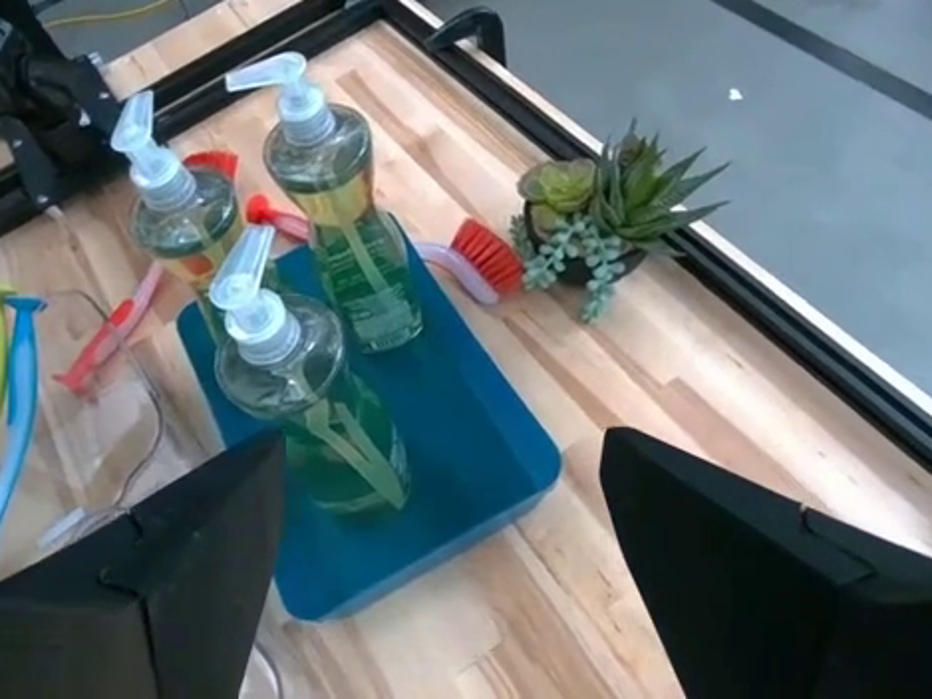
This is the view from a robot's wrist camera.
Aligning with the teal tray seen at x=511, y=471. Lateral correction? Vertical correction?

7.0 centimeters right and 18.6 centimeters down, roughly.

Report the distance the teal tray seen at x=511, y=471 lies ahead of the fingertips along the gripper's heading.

Around 28.9 centimeters to go.

